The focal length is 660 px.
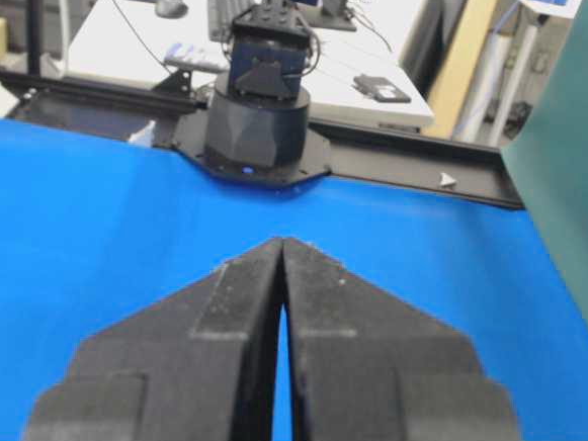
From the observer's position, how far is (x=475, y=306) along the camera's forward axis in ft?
2.15

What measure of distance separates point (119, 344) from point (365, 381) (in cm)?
3.2

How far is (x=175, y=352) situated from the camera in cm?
8.5

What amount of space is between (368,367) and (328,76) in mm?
1183

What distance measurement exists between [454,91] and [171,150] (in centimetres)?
179.1

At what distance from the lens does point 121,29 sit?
3.941 feet

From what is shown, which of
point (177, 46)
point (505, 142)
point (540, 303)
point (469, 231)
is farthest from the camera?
point (505, 142)

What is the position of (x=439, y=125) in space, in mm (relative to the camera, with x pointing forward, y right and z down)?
(2457, 542, -352)

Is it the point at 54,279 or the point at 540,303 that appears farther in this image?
the point at 540,303

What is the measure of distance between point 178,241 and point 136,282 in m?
0.08

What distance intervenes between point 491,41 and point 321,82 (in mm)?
1334

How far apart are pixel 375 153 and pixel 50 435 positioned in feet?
2.75

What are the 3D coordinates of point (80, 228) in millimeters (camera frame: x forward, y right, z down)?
(640, -209, 7)

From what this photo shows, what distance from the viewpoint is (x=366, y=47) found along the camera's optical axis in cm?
143.5

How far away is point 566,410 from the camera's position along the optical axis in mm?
562

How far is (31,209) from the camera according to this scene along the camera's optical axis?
2.122 feet

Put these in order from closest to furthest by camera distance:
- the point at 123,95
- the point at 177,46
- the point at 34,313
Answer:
the point at 34,313 → the point at 123,95 → the point at 177,46

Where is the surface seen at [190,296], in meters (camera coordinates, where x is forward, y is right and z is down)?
(0.109, -0.017, 0.013)

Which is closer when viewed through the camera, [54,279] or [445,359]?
[445,359]

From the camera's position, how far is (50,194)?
675 millimetres

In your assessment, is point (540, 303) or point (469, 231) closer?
point (540, 303)

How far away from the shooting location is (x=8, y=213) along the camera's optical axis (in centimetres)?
63.2

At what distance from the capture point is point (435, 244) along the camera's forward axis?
73.3cm
